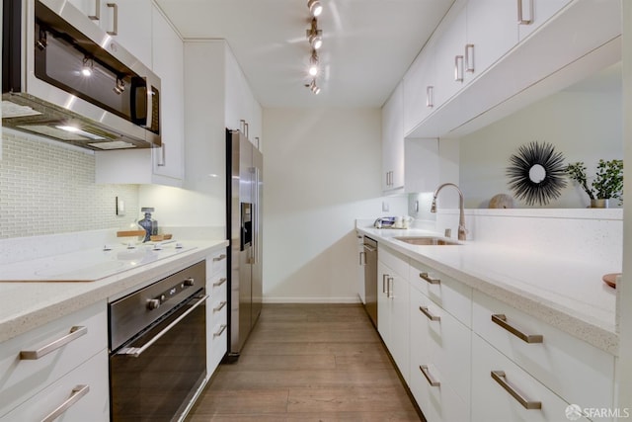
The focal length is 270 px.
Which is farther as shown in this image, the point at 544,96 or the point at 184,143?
the point at 184,143

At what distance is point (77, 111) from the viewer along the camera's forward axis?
3.39 feet

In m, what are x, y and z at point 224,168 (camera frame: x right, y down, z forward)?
(-0.66, -0.31, 1.97)

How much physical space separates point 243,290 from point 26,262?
125cm

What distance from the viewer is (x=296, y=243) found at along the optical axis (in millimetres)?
3318

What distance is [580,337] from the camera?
1.83 feet

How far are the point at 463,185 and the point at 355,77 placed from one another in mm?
1365

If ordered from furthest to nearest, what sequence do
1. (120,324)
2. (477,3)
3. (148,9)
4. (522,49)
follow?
(148,9) > (477,3) > (522,49) > (120,324)

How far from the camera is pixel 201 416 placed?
1.49 m

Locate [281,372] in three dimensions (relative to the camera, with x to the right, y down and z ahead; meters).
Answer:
(-0.24, 1.12, 1.89)

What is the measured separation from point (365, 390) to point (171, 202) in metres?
1.83

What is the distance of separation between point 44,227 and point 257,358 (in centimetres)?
154

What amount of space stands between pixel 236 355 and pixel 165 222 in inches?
43.7

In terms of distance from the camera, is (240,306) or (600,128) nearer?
(600,128)

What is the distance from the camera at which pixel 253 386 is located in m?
1.74

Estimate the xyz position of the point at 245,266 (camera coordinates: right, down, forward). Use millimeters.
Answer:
(-571, 448, 2205)

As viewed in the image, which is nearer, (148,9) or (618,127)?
(618,127)

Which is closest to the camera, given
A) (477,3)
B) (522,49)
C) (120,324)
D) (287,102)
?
(120,324)

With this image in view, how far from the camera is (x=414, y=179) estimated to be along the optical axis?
251 centimetres

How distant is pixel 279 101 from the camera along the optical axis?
310 cm

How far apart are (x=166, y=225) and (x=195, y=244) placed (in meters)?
0.40

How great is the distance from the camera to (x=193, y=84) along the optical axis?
198cm

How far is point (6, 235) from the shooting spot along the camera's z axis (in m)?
1.17
